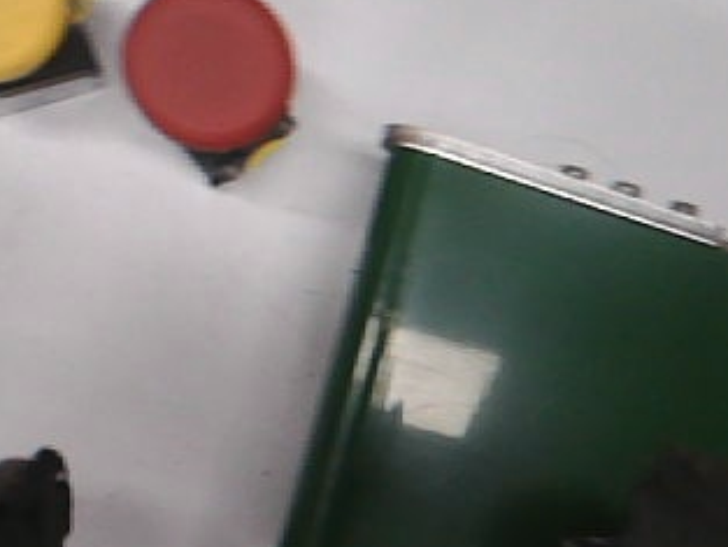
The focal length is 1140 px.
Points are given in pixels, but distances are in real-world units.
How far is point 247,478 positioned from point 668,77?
0.563ft

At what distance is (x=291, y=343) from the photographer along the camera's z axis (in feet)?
1.07

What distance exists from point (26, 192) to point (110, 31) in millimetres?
51

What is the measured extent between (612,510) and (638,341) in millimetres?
40

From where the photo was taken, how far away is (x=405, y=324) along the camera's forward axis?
261 millimetres

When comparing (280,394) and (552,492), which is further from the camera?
(280,394)

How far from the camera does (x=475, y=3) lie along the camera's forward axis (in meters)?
0.34

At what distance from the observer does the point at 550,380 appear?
26.5cm

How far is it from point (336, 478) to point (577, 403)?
0.06 meters

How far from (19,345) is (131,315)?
0.03 m

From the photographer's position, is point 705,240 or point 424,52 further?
point 424,52

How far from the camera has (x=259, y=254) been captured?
32.6 centimetres

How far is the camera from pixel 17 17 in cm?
24.9

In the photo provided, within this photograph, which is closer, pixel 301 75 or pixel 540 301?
pixel 540 301

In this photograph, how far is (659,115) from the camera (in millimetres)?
343

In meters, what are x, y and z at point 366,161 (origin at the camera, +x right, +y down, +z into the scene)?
(0.001, -0.032, 0.331)

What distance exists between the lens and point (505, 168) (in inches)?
10.39

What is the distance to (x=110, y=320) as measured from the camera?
0.32 m

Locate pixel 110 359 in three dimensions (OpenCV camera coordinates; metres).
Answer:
(-0.071, 0.024, 0.320)

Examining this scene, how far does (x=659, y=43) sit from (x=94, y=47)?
16.6cm

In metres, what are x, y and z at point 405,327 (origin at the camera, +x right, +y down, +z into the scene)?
(0.010, 0.012, 0.261)
